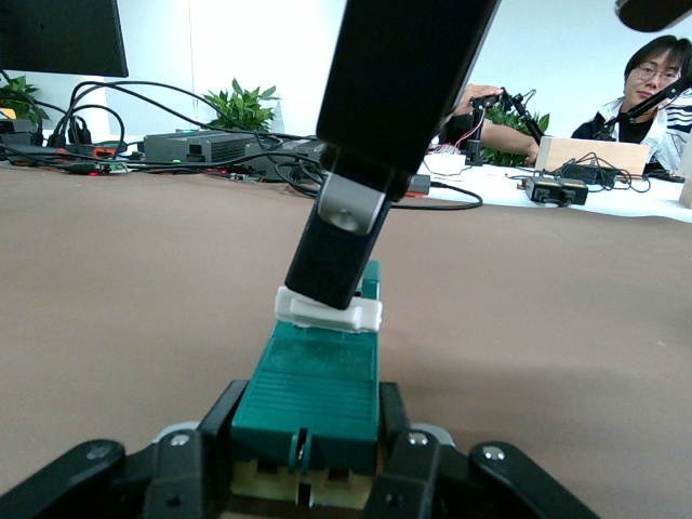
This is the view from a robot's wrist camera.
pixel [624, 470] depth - 0.154 meters.
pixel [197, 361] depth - 0.200 meters.
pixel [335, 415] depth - 0.127 meters.
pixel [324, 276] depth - 0.139 meters.
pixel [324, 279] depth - 0.139 meters.
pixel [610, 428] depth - 0.174 meters.
